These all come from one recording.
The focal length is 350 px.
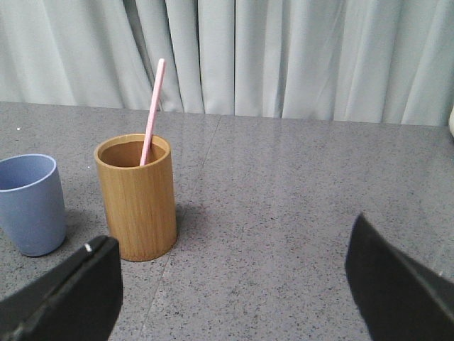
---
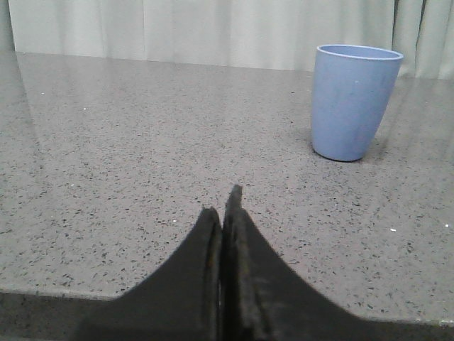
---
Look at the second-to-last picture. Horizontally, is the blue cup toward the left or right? left
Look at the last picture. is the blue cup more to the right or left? right
